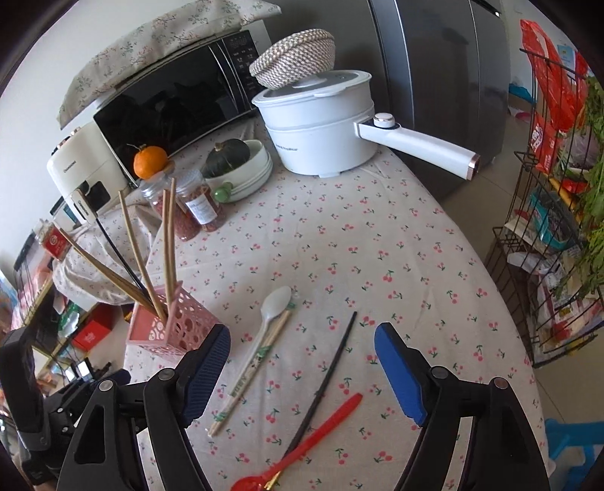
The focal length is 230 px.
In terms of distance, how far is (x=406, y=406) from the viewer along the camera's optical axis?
0.071m

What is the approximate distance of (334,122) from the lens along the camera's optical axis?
1.073ft

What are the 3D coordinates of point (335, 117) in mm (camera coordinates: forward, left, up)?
(319, -52, 239)

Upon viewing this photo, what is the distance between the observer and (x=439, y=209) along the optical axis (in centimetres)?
31.7

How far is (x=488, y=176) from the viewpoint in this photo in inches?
28.17

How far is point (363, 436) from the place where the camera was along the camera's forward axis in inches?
6.94

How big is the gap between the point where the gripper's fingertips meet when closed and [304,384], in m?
0.133

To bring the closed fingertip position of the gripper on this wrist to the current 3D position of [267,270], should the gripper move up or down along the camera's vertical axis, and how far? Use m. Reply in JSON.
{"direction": "up", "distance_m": 0.029}

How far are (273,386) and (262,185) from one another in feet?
1.288

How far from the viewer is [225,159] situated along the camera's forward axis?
40.7cm

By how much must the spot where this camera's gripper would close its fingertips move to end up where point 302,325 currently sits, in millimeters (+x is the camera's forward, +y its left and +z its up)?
(142, 3, -35)

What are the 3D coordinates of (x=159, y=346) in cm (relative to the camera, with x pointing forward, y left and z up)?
(18.9, 14.3, -8.0)

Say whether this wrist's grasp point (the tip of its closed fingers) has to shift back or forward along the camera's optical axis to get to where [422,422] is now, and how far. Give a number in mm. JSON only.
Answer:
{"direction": "back", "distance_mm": 72}

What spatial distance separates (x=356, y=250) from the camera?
0.315 m

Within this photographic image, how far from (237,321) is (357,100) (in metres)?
0.392

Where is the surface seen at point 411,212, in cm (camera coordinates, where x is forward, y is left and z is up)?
(32.7, -16.7, 8.2)

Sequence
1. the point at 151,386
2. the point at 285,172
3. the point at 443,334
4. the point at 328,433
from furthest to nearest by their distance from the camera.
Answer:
the point at 285,172
the point at 443,334
the point at 328,433
the point at 151,386

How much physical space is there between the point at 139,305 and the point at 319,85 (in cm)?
44.0

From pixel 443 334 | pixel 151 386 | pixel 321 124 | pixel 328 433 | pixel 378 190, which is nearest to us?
pixel 151 386

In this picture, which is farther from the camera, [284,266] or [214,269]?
[214,269]

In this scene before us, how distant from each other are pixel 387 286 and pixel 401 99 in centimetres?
42.7

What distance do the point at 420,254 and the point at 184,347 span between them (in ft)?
1.007

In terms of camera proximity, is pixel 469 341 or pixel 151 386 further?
pixel 469 341

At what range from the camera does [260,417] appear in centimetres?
21.3

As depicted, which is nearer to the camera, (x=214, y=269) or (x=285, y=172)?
(x=214, y=269)

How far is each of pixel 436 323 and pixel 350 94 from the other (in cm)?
35.1

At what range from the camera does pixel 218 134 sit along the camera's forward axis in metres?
0.551
